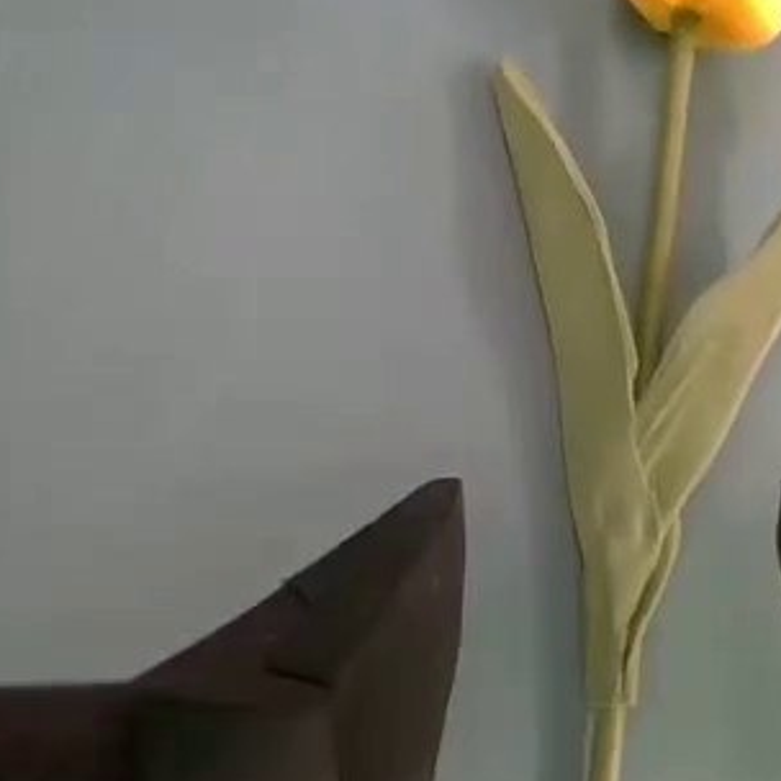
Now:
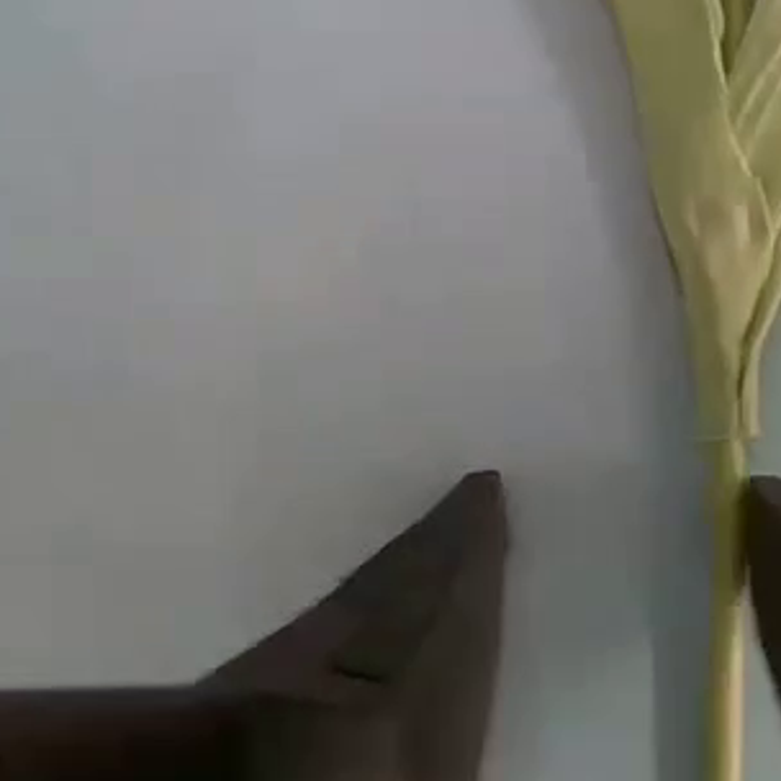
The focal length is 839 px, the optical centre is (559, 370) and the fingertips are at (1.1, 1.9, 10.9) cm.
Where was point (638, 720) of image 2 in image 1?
out of view
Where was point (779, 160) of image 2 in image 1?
[671, 478]
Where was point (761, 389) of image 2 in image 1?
[642, 667]
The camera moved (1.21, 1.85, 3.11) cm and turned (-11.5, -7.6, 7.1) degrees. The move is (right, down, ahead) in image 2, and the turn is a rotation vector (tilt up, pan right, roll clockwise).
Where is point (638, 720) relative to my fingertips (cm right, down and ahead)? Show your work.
Match in image 1: out of view, so can't triangulate
Depth by eye ≈ 10.5 cm
Right of the camera = (x - centre x) × depth / focal length = (638 - 559) × 10.5 / 839 = 1.0 cm
Down from the camera = (y - centre y) × depth / focal length = (720 - 370) × 10.5 / 839 = 4.4 cm
Offset = (right, down, depth) - fingertips = (1.0, 4.4, 10.5) - (1.1, 1.9, 10.9) = (-0.1, 2.5, -0.4) cm
If I closed now, would that point be between the fingertips? no
